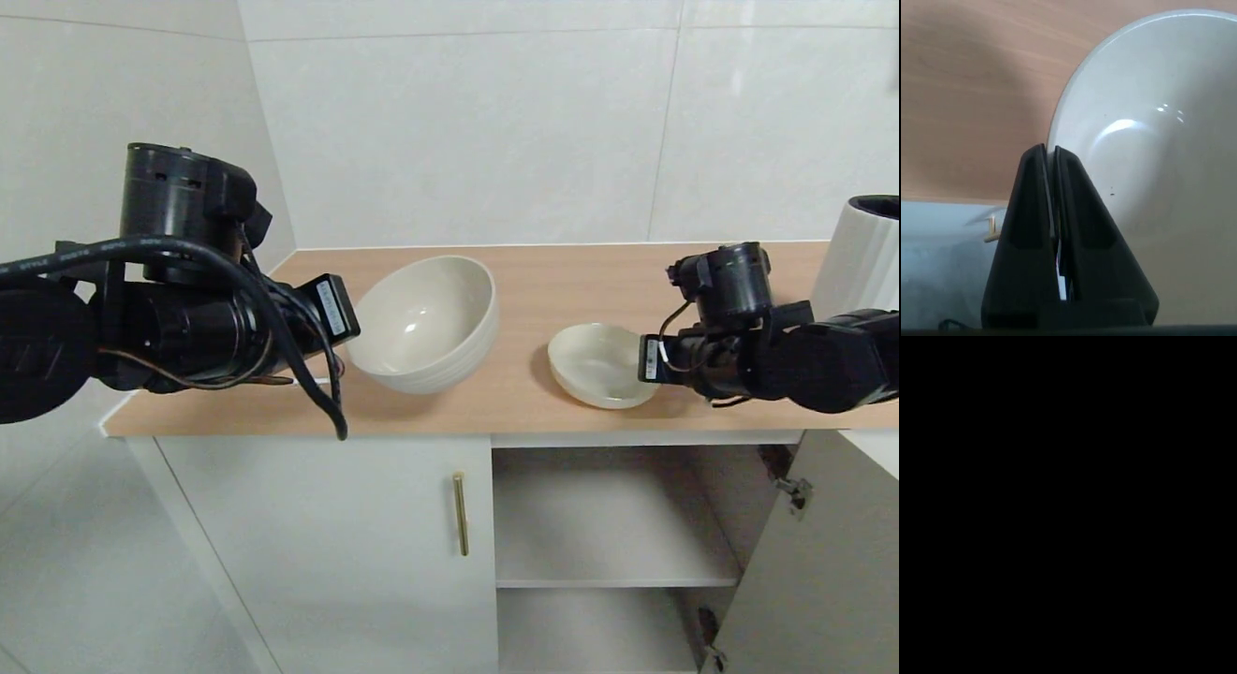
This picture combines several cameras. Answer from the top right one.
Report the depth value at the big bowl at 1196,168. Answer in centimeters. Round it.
~19 cm.
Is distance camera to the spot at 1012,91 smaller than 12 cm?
No.
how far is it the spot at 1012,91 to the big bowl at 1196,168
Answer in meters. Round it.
~0.15 m.
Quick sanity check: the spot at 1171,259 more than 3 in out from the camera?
Yes.
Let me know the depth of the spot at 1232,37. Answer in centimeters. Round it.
~14 cm.
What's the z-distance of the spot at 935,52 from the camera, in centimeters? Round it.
~22 cm.
